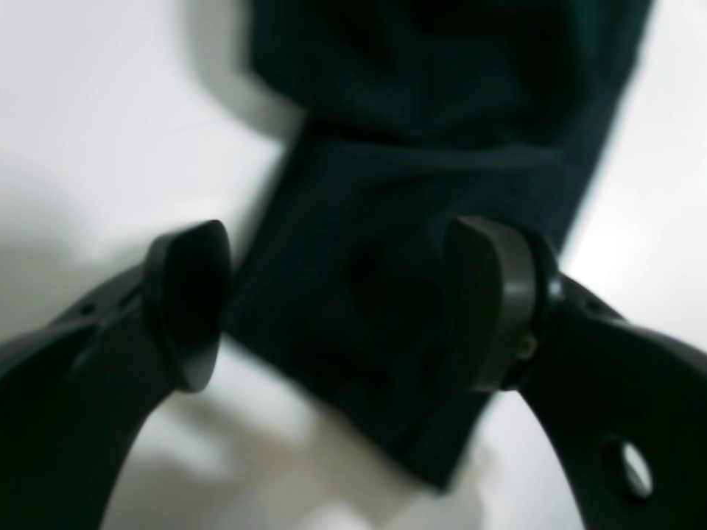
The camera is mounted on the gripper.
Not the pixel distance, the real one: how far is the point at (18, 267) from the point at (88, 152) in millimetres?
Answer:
Approximately 41 mm.
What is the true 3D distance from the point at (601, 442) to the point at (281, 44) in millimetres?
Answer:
Approximately 147 mm.
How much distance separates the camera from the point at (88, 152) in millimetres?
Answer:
Approximately 126 mm.
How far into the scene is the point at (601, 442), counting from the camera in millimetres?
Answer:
Approximately 68 mm.
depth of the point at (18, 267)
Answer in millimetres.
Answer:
Approximately 114 mm.
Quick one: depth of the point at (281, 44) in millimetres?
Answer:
Approximately 141 mm.
